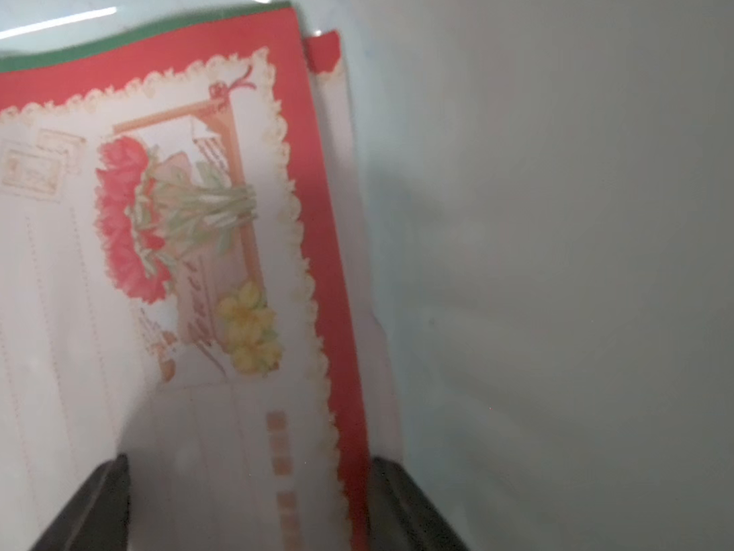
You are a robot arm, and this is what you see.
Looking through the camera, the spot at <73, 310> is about 0.078 metres away.
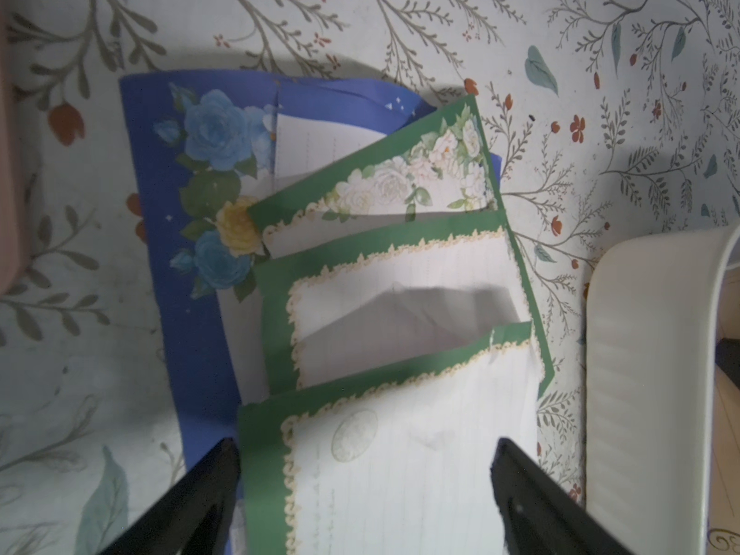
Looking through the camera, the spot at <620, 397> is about 0.196 metres away.
